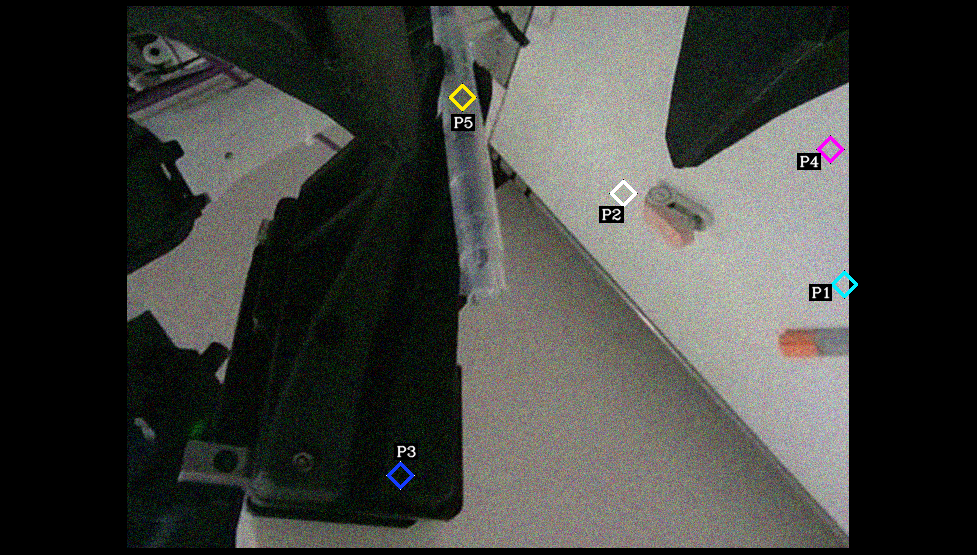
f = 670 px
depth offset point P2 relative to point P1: 16.1 cm
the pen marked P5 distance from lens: 17.6 cm
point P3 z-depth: 18.4 cm
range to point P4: 47.5 cm
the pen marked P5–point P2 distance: 54.6 cm
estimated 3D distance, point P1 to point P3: 47.8 cm
